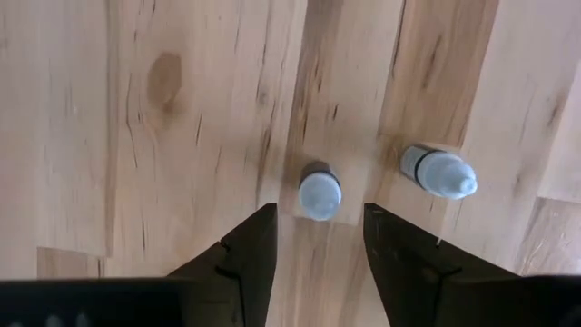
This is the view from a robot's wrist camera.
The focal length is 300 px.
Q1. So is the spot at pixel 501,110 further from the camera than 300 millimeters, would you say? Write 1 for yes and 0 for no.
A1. 0

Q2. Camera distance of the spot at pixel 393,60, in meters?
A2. 0.141 meters

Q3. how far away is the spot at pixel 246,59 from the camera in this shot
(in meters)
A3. 0.143 meters

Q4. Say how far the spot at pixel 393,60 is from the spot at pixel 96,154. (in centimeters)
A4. 15.9 centimeters

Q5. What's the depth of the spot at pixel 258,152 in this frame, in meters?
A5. 0.151 meters

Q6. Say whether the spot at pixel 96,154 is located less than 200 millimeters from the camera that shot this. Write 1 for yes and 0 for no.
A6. 1

